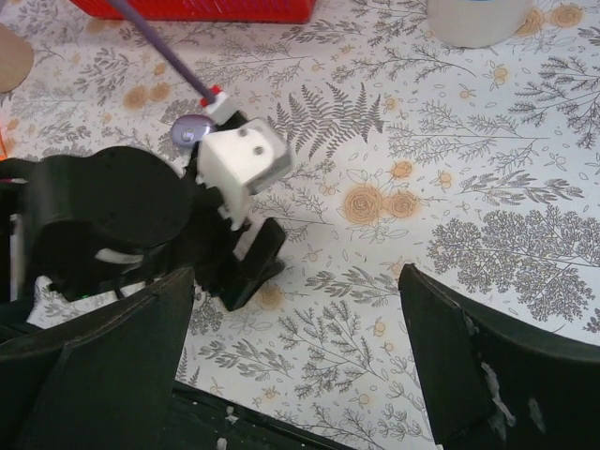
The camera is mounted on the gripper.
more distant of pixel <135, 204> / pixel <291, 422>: pixel <291, 422>
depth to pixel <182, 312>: 5.2 in
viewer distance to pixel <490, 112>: 15.0 in
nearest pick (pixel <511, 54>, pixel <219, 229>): pixel <219, 229>
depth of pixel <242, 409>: 15.0 in
